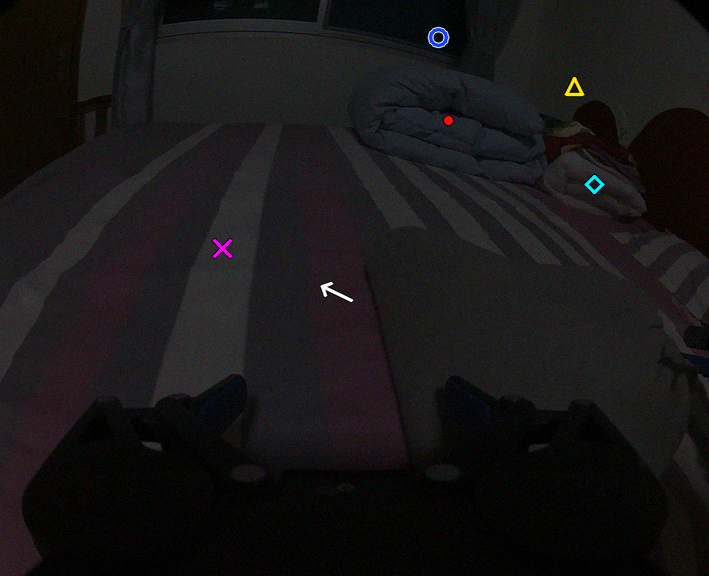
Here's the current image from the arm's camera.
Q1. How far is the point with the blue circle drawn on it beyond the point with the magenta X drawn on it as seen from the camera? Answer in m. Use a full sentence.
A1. The extra depth of the point with the blue circle drawn on it over the point with the magenta X drawn on it is 0.995m.

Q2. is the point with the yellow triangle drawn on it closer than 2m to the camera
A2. yes

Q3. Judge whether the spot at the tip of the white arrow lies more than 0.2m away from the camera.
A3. yes

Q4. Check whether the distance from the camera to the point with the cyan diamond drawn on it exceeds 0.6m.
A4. yes

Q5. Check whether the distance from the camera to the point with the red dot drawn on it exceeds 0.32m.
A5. yes

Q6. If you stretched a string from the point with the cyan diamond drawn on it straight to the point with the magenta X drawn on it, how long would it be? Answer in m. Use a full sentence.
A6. The real-world distance between the point with the cyan diamond drawn on it and the point with the magenta X drawn on it is approximately 1.052m.

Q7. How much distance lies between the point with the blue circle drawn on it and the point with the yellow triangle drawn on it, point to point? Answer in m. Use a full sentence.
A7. The point with the blue circle drawn on it and the point with the yellow triangle drawn on it are 0.766m apart.

